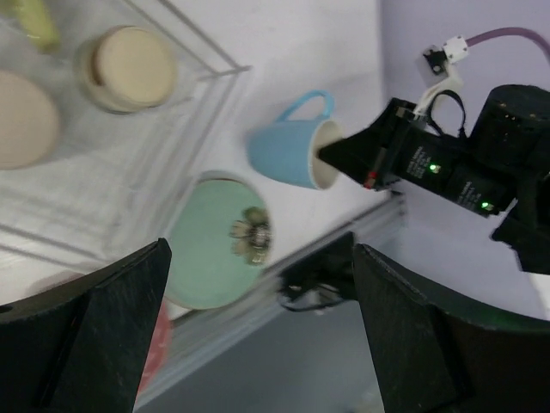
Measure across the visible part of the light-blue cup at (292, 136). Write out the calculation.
True size ≈ 10.5 cm
Opposite edges: (253, 133), (333, 141)
Size in the image = sqrt((333 - 253)^2 + (141 - 133)^2) = 80 px
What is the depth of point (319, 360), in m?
0.734
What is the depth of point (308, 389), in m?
0.730
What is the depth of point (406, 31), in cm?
65.8
